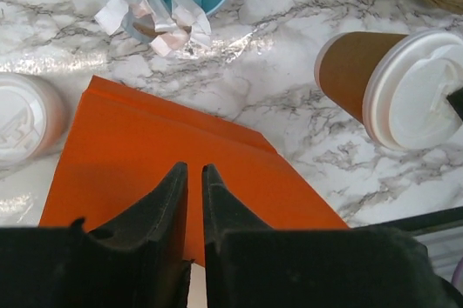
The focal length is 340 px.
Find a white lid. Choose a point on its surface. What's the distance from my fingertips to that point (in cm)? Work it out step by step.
Where the fingertips would meet: at (195, 169), depth ≈ 14.9 cm
White lid: at (408, 113), depth ≈ 23.6 cm
Forward = object depth − fingertip depth = 23.6 − 14.9 = 8.7 cm
Right of the fingertips ≈ 14.5 cm
Down from the fingertips ≈ -2.7 cm
Total distance = √(forward² + right² + down²) = √(8.7² + 14.5² + (-2.7)²) = 17.1 cm
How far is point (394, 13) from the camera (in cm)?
48.1
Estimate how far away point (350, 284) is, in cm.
3.1
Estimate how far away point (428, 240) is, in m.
0.544
